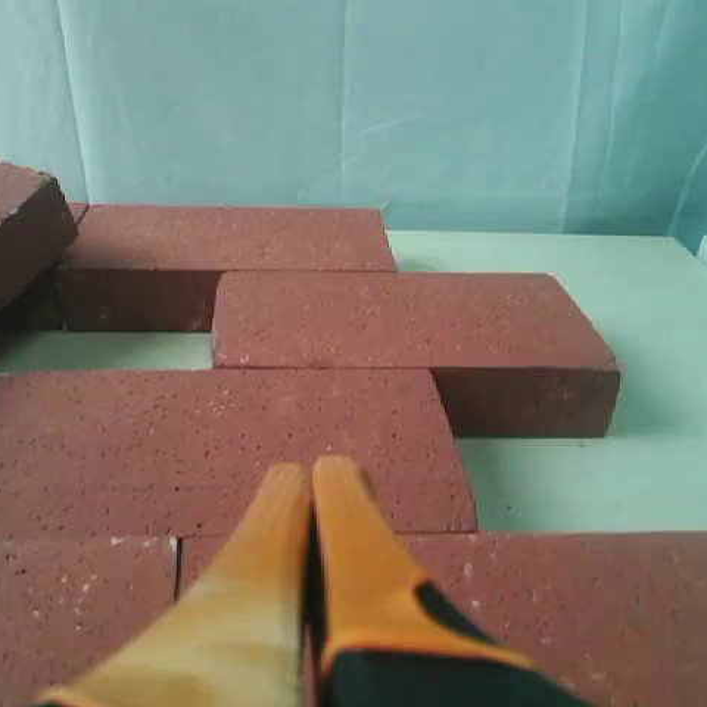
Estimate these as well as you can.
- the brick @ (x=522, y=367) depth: 40.3 centimeters
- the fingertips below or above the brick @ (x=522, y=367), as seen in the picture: below
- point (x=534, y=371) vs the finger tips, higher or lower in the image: higher
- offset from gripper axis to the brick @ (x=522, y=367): 11.6 centimeters to the right / 9.1 centimeters down
